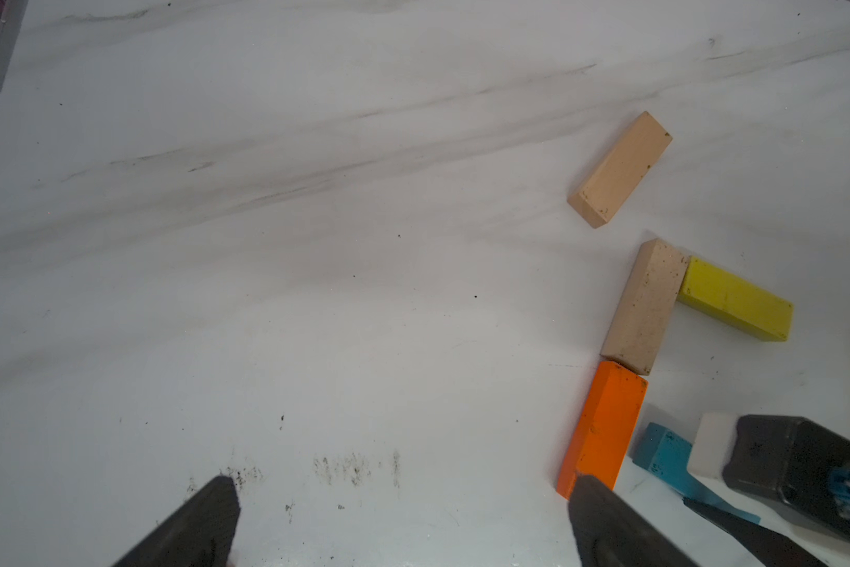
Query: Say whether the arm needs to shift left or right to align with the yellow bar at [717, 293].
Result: Right
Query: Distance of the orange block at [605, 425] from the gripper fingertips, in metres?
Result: Roughly 0.185 m
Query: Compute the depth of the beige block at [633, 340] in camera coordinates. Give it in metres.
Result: Roughly 0.235 m
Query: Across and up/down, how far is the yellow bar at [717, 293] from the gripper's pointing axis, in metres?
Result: 0.222 m to the right / 0.021 m down
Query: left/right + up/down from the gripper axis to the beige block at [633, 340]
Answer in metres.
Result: 0.153 m to the right / 0.041 m down
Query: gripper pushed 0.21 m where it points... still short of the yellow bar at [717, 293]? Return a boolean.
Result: False
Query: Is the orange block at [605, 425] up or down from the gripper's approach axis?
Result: Down
